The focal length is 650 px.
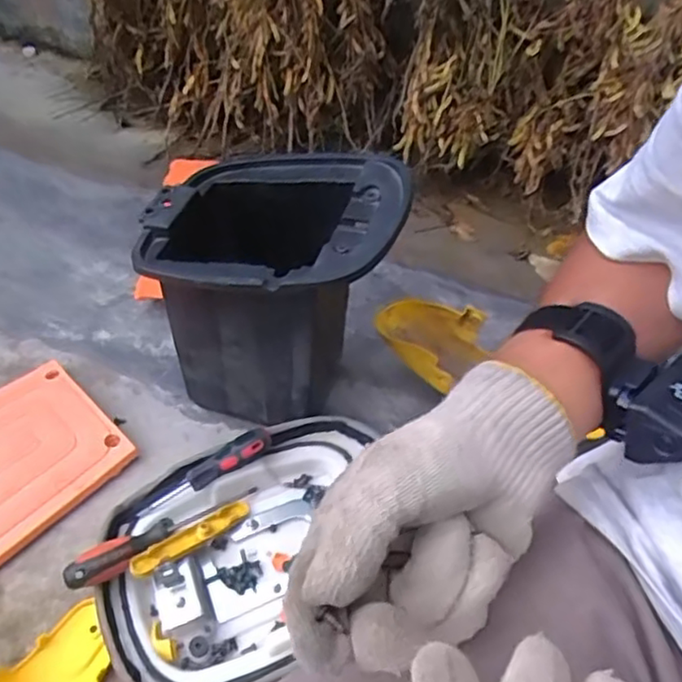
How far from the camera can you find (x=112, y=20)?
1.36 metres

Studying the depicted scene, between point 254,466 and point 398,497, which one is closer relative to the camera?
point 398,497

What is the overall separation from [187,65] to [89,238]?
0.52m

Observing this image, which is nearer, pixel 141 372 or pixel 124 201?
pixel 141 372

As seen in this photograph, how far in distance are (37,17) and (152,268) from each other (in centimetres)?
129.3

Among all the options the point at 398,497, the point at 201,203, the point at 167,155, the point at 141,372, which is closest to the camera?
the point at 398,497

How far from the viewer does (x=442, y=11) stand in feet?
4.07

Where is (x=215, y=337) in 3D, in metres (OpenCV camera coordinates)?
(-0.140, -0.004, 0.721)

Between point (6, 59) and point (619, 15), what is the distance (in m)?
1.40

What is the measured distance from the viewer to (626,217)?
0.33 meters

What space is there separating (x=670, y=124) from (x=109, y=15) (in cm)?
135.7

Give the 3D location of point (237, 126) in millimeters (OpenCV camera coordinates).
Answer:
(-219, -452, 1367)

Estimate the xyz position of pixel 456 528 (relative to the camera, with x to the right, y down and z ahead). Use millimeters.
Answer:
(49, 81, 279)

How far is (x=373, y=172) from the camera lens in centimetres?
71.9

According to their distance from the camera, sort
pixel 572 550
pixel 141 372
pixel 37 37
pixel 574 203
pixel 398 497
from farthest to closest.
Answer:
1. pixel 37 37
2. pixel 574 203
3. pixel 141 372
4. pixel 572 550
5. pixel 398 497

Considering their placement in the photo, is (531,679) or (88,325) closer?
(531,679)

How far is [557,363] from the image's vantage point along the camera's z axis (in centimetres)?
32.6

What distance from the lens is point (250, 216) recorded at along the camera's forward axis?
28.66 inches

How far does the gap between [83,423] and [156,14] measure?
3.244 feet

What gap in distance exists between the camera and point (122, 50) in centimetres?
141.9

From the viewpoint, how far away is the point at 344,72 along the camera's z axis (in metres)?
1.33

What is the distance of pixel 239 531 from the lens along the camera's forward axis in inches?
28.00

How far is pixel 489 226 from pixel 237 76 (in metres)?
0.58
